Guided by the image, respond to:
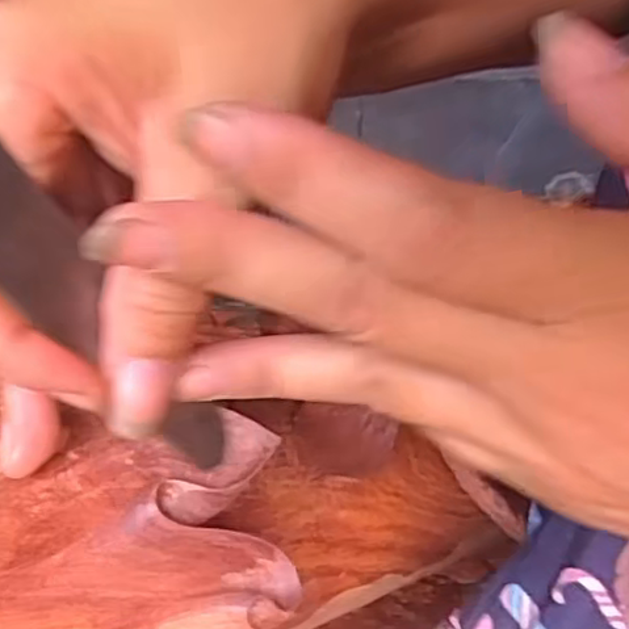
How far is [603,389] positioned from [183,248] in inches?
3.08

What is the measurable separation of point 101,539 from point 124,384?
0.038 metres

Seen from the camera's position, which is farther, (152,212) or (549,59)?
(549,59)

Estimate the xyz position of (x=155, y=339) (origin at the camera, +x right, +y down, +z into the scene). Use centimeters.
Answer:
(-3.3, 0.5, 16.0)

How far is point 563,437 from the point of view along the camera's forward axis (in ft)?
0.513

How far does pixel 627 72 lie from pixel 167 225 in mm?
90

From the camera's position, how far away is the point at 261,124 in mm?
142

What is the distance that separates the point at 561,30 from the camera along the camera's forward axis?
0.554 ft

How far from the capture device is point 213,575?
18.6cm

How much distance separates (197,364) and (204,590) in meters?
0.057

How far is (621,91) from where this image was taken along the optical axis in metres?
0.164

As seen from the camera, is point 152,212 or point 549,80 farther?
point 549,80

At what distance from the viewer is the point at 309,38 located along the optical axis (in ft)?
0.531

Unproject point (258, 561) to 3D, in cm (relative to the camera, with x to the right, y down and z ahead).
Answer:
(-1.4, 6.1, 19.0)

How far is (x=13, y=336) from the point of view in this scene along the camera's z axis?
0.147 metres

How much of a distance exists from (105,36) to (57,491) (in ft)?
0.317

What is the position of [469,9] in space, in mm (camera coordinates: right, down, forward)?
(39, -80, 237)

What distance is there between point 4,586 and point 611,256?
131mm

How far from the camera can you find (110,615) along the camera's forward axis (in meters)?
0.167

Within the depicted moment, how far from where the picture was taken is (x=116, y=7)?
15.2 centimetres
